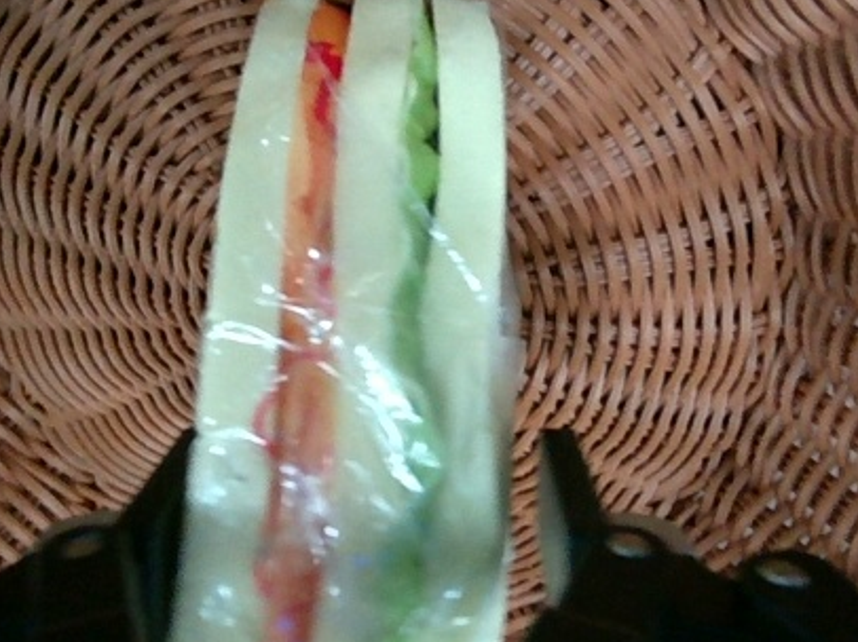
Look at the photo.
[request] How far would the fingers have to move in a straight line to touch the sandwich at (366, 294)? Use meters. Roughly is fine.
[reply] 0.05
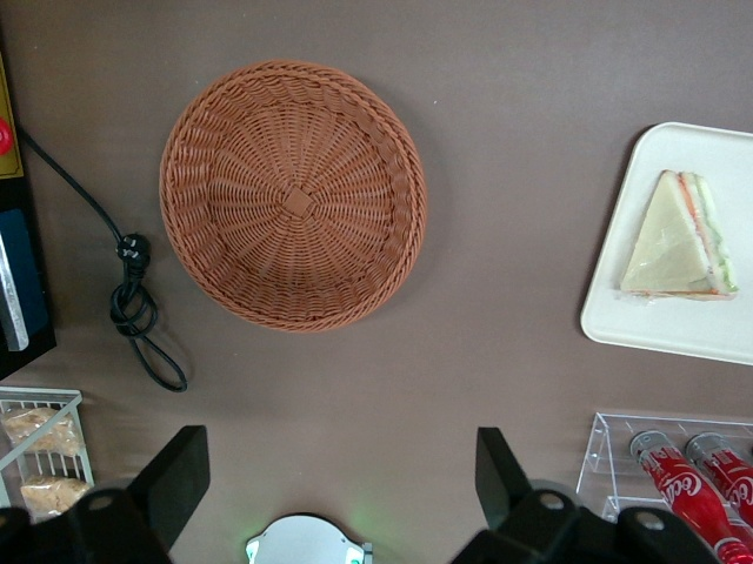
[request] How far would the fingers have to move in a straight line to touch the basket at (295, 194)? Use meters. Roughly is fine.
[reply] 0.40
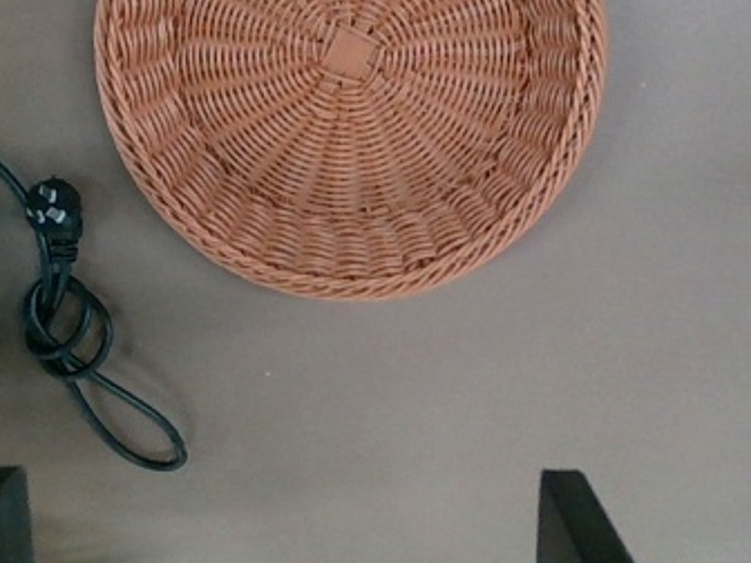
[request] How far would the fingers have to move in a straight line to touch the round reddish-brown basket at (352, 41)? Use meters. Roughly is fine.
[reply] 0.39
